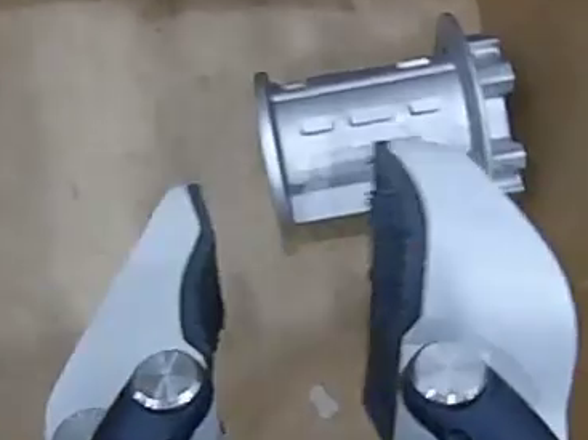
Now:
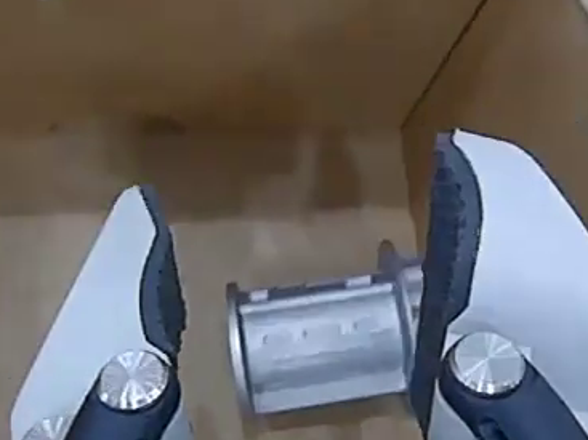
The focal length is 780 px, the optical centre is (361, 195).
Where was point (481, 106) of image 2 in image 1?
out of view
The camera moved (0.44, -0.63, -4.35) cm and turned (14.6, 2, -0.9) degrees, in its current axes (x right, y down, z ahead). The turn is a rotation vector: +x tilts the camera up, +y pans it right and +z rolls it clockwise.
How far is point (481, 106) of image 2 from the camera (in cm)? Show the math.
Same point in image 1: out of view, so can't triangulate
Estimated depth ~ 22.5 cm
